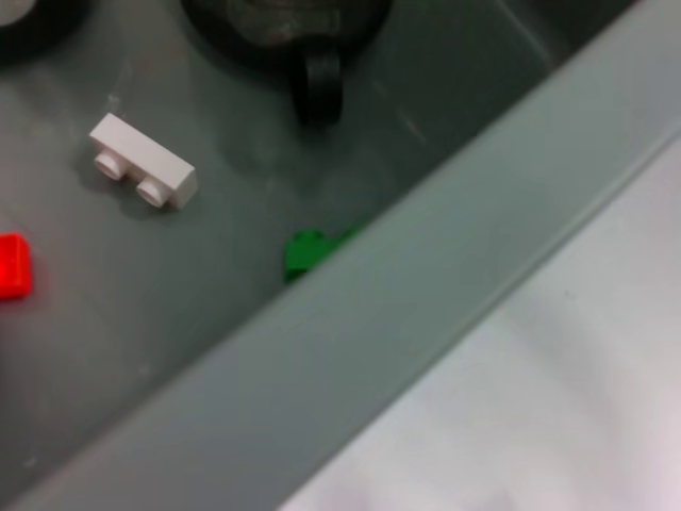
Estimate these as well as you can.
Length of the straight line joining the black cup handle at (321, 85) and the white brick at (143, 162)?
6.0 centimeters

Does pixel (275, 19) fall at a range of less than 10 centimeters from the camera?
no

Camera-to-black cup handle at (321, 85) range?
19.9 centimeters

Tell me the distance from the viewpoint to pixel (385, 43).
24.3 centimeters

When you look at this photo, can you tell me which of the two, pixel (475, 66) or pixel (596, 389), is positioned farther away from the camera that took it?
pixel (475, 66)

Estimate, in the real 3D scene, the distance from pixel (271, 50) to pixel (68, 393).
12.1 centimeters

